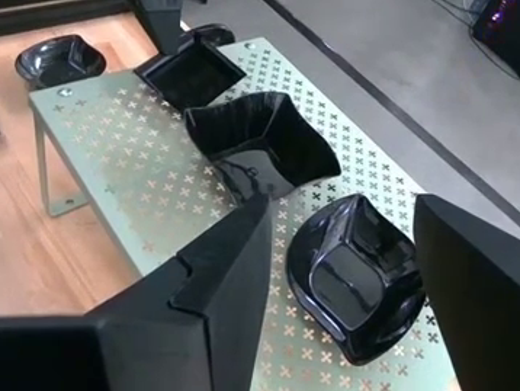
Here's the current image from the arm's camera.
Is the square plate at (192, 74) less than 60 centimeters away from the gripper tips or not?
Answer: Yep.
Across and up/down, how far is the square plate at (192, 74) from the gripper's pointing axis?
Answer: Left by 10.1 centimeters / down by 3.5 centimeters.
